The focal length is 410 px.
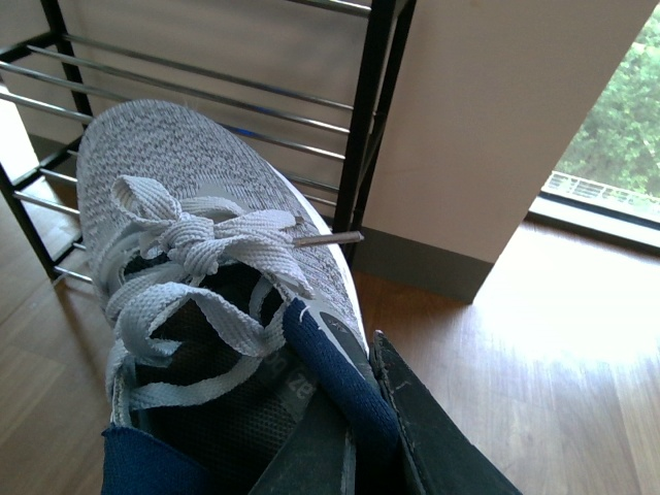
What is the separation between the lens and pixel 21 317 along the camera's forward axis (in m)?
0.664

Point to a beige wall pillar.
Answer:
(495,124)

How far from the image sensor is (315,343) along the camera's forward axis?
75 mm

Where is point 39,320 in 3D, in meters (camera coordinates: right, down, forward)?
(-0.475, 0.111, 0.666)

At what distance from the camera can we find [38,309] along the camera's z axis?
0.680 metres

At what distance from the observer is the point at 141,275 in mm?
125

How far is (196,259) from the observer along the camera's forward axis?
0.351 feet

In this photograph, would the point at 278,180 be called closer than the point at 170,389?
No

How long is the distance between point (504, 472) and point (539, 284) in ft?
1.440

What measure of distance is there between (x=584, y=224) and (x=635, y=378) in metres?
0.387

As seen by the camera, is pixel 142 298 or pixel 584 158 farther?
pixel 584 158

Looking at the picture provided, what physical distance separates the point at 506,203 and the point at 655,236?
25.67 inches

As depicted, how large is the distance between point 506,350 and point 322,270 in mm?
704

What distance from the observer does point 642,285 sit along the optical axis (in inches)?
36.88

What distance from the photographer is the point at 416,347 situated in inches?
27.97

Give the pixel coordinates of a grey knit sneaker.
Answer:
(176, 186)

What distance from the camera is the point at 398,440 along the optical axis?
66mm

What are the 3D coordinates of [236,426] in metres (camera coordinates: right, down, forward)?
(-0.025, 0.047, 0.110)

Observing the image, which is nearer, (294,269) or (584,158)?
(294,269)
